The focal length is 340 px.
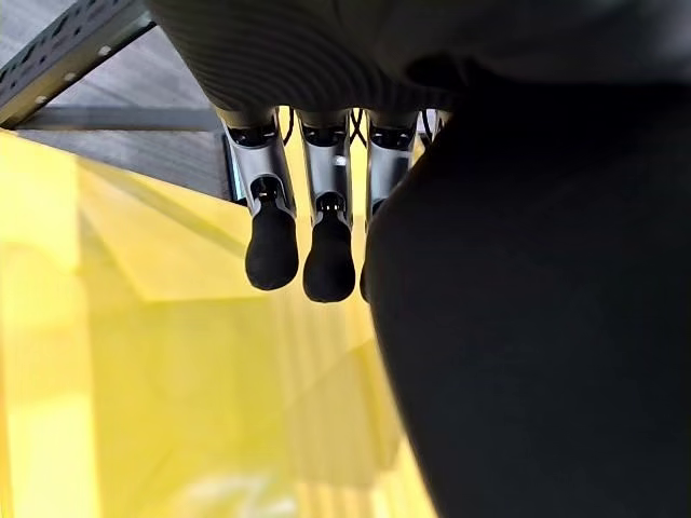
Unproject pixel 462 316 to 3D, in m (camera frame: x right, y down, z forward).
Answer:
(0.018, 0.006, 0.057)

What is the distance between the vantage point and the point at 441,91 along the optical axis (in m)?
0.062

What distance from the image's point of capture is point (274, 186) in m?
0.124

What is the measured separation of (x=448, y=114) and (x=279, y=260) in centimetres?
7.1

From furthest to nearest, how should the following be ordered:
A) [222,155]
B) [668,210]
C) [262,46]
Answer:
[222,155] > [262,46] > [668,210]

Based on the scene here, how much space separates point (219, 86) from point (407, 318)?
0.223 ft

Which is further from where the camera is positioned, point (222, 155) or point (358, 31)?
point (222, 155)

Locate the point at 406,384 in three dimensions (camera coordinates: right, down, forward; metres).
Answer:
(0.010, 0.020, 0.064)

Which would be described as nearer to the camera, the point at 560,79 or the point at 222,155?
the point at 560,79

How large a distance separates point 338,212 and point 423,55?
8.1 cm

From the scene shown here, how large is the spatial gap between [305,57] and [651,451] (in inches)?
3.23

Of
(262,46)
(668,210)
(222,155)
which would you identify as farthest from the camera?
(222,155)

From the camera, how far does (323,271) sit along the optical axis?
0.120 m

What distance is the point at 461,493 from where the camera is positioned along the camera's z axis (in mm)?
57

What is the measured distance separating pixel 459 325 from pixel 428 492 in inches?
1.35

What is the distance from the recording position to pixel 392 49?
0.179ft

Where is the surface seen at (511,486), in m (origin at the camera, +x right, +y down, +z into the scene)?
(0.024, 0.032, 0.051)

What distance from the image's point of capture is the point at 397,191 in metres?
0.069

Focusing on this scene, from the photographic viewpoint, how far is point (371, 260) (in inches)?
2.87

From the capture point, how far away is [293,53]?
0.209 feet

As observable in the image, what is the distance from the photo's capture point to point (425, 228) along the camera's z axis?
0.202 feet

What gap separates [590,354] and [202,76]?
0.091 metres

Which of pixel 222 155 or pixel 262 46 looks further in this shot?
pixel 222 155
